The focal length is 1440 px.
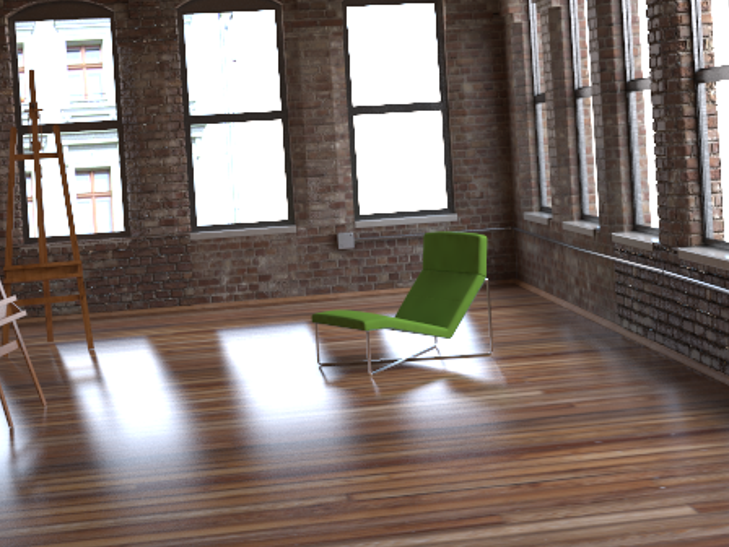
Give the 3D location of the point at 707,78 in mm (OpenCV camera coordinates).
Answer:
(1986, -1124, 8188)

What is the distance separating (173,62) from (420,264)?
2901mm

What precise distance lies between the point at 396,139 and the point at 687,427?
699cm

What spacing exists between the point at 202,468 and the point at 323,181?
669cm

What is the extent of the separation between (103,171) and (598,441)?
7.55m

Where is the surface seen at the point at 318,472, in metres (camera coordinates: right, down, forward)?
(-0.20, 0.87, 6.48)

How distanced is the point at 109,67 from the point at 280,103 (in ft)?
5.12

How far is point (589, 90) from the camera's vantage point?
10839 mm

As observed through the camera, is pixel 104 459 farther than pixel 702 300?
No

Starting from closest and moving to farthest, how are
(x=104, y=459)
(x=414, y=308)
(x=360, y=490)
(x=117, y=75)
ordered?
(x=360, y=490), (x=104, y=459), (x=414, y=308), (x=117, y=75)

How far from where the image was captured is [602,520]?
537 centimetres

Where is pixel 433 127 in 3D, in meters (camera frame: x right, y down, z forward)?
(0.65, -1.36, 13.42)

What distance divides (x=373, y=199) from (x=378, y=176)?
0.22 metres

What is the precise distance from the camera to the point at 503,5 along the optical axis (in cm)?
1290

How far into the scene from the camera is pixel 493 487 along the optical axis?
5975 mm

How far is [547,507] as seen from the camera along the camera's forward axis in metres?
5.61

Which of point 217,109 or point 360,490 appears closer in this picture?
point 360,490

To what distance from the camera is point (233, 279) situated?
1321 cm

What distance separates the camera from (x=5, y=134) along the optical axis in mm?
12931

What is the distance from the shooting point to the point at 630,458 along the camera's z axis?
628 cm

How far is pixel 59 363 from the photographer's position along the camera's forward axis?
10.4 meters

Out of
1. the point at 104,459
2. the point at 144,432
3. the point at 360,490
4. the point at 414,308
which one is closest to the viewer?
the point at 360,490

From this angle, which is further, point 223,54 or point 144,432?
point 223,54
